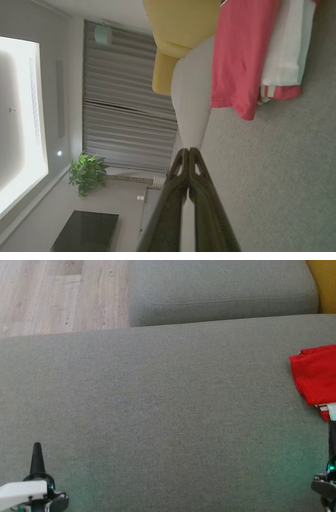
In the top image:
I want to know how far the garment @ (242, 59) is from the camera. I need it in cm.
About 20.0 centimeters from the camera.

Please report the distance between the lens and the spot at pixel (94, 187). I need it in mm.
3546 millimeters, roughly.

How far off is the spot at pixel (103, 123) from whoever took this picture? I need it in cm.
Roughly 401.7 centimeters from the viewpoint.

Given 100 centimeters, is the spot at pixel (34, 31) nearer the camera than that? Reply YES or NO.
NO.

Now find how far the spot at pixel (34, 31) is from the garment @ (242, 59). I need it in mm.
Roughly 3361 millimeters.

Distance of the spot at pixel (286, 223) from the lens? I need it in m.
0.131 meters.

